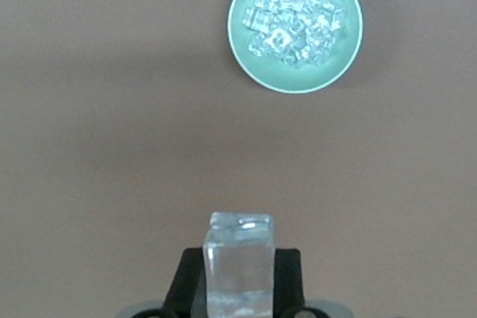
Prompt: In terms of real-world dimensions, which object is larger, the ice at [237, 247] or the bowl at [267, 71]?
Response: the bowl

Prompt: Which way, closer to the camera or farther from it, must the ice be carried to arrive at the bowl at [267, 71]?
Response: farther

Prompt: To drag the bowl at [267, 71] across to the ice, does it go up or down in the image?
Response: down

